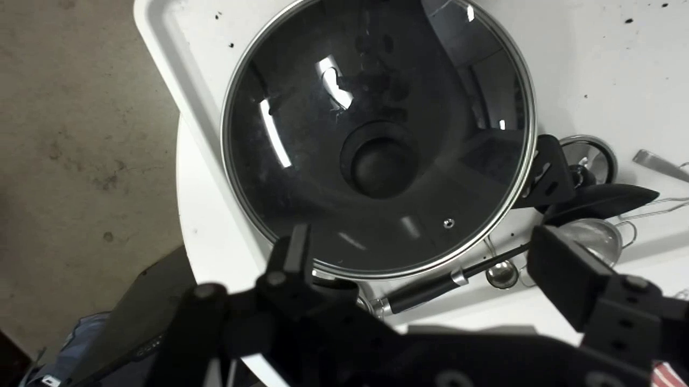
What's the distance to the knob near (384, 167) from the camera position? I'd estimate 0.265 meters.
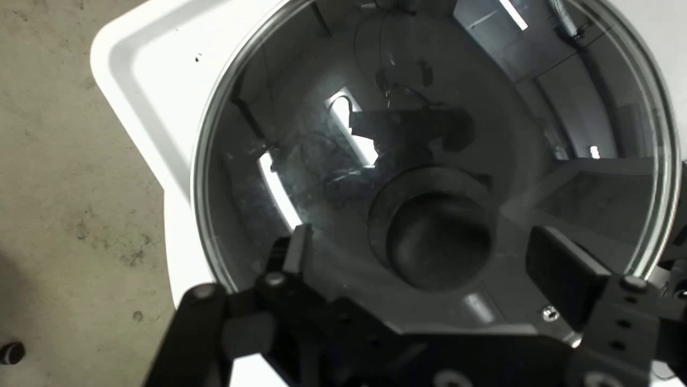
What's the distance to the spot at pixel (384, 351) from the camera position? I'd estimate 0.082 meters.
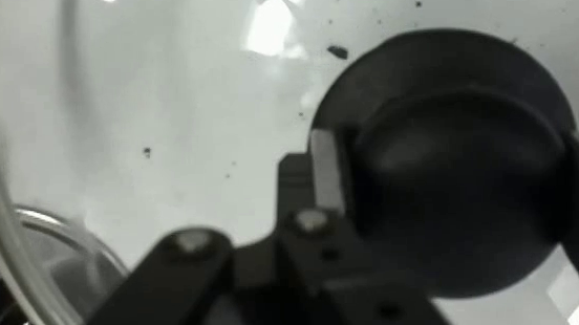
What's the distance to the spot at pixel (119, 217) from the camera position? I'd estimate 0.280 meters.
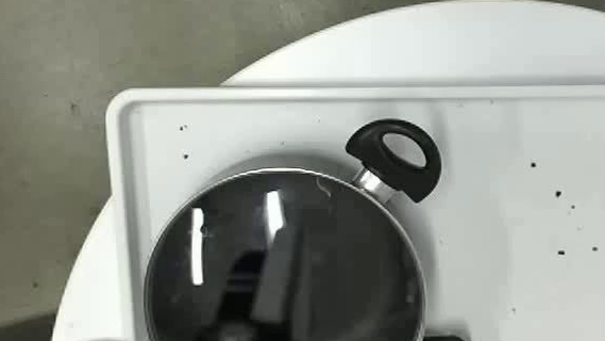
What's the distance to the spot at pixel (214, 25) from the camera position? I'd estimate 1.525 meters.
